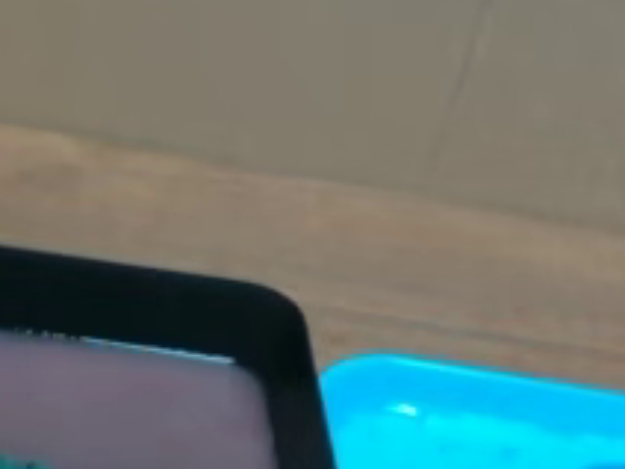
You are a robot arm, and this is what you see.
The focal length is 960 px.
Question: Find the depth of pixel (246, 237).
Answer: 53.8 cm.

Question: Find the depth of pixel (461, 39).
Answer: 61.0 cm.

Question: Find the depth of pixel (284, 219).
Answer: 56.9 cm.

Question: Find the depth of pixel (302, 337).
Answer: 38.6 cm.

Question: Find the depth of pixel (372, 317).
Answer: 49.4 cm.

